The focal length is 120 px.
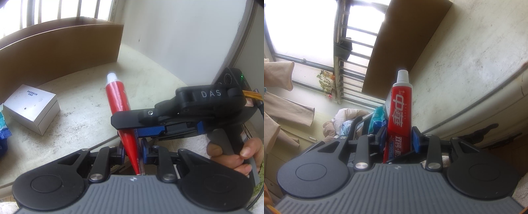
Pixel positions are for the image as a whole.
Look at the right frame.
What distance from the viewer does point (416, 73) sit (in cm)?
31.1

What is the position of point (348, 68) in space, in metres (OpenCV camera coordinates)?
(-0.548, -0.367, 1.272)

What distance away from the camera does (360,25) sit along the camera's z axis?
33.04 inches

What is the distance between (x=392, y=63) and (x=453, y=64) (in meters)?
0.214

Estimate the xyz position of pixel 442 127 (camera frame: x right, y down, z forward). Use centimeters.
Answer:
(6.2, 3.6, 15.8)

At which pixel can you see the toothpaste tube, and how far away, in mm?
[401,113], 125 mm

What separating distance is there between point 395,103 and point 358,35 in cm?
102.0

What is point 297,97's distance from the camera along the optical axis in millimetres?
1599

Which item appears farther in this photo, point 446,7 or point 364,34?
point 364,34

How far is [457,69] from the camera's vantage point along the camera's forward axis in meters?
0.153

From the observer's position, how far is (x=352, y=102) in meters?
1.925

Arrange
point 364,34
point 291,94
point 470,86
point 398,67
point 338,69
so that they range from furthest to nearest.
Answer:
point 291,94 > point 338,69 > point 364,34 > point 398,67 > point 470,86

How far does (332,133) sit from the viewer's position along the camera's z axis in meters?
0.786

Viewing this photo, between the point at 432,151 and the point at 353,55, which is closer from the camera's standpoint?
the point at 432,151

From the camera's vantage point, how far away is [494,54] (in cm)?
9.0

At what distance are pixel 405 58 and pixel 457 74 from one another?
0.686 ft

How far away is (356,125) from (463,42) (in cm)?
71.4

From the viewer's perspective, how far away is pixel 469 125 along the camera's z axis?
0.125 meters
